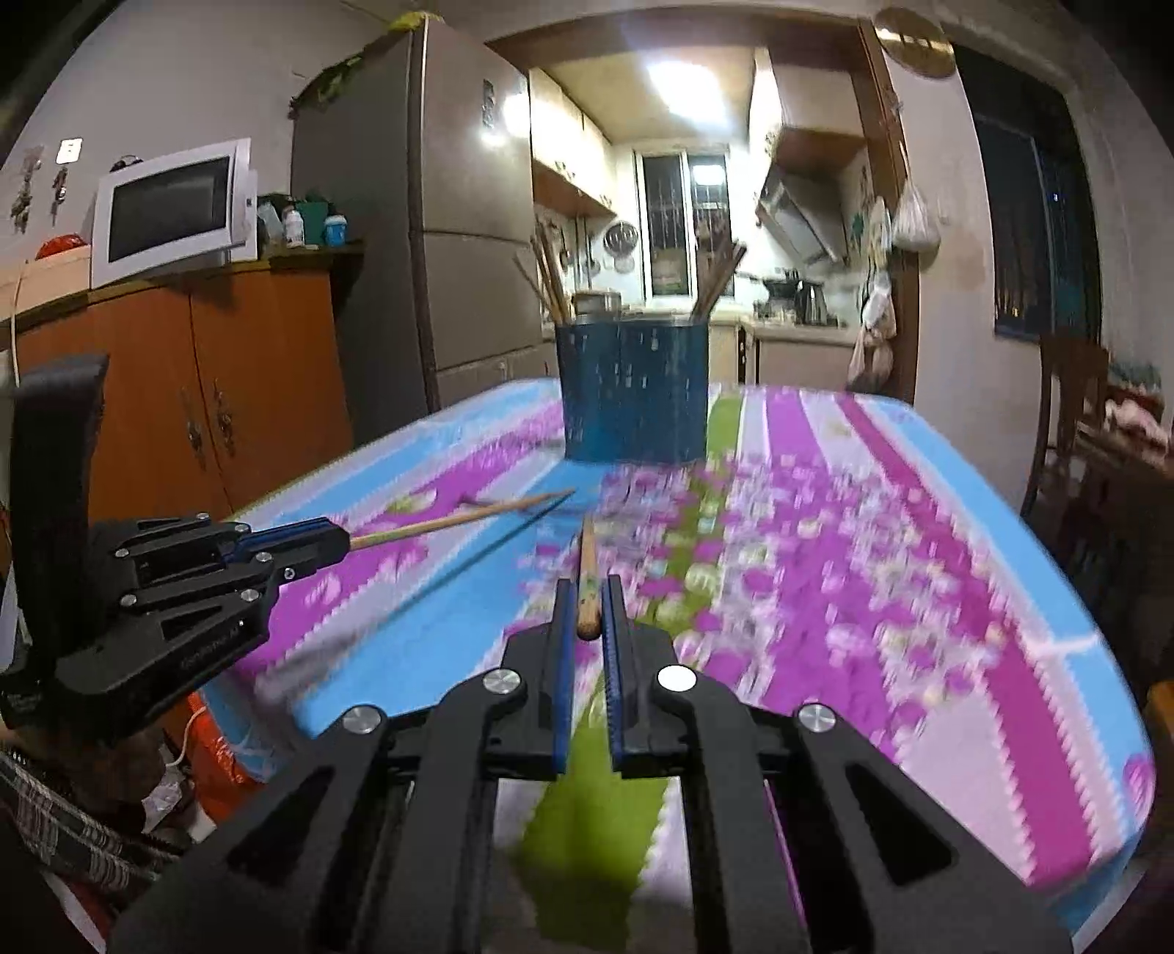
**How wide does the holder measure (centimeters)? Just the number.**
14.4

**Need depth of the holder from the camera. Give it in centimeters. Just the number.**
41.2

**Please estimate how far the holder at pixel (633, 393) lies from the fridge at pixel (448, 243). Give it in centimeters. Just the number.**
86.1

